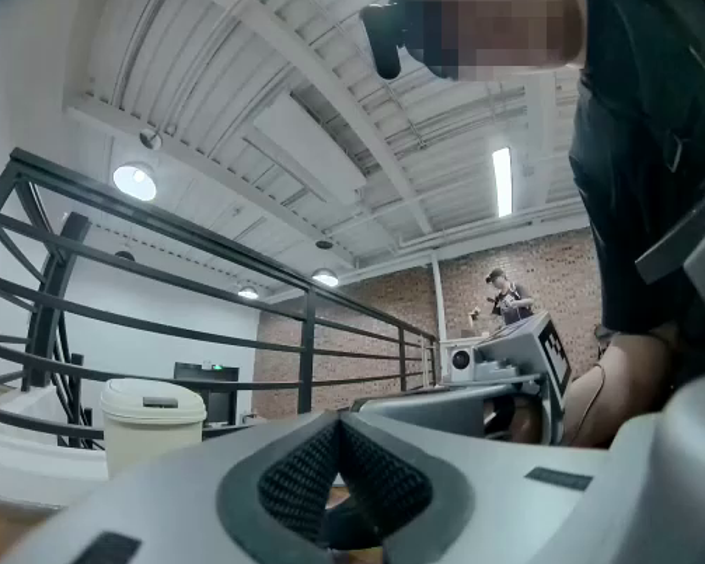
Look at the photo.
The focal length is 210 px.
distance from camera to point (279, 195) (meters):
3.42
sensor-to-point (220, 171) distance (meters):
2.67
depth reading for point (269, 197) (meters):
3.38
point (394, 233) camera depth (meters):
4.21
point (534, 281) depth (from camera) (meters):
3.15
